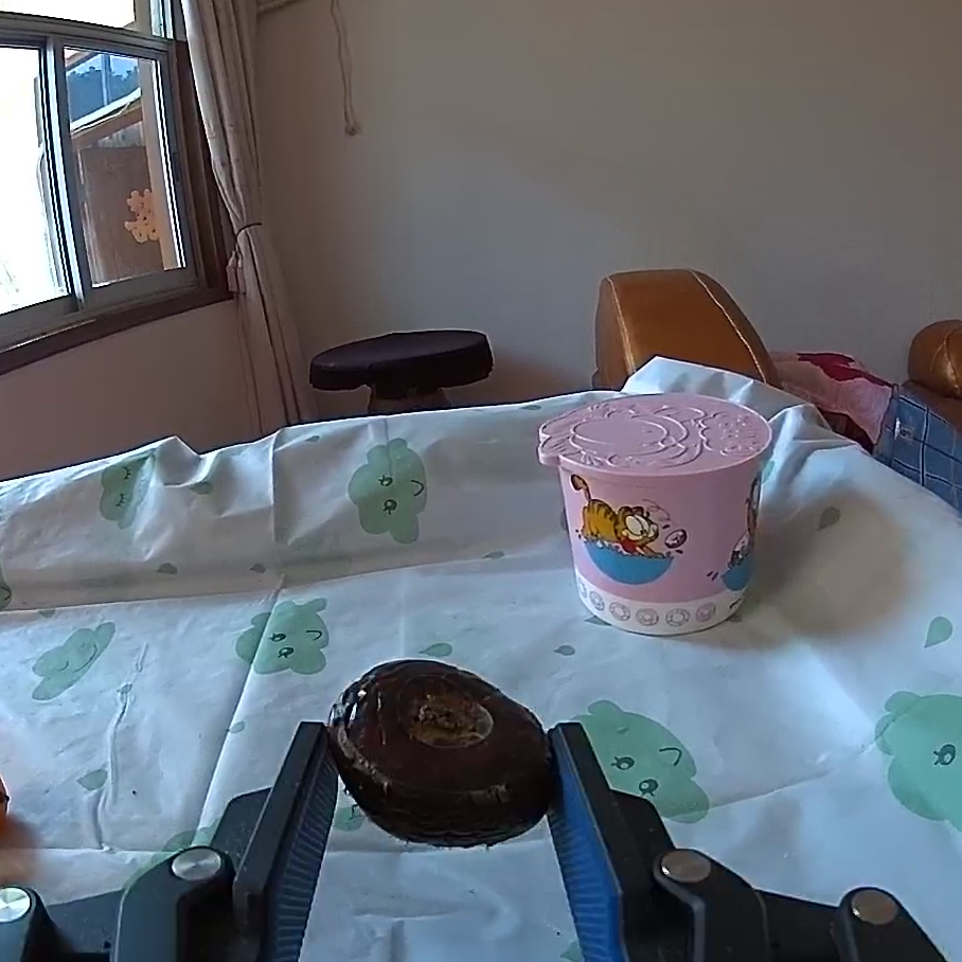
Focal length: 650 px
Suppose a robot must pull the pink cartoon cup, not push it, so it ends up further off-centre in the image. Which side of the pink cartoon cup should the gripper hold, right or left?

right

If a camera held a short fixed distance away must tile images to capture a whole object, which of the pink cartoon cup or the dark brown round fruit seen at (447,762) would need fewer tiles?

the dark brown round fruit

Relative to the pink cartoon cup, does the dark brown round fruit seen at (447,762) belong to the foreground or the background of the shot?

the foreground

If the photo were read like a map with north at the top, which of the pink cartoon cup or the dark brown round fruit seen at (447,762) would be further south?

the dark brown round fruit

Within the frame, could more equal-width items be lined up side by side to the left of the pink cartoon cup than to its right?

yes

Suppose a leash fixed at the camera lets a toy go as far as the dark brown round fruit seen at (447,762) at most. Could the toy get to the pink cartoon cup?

no

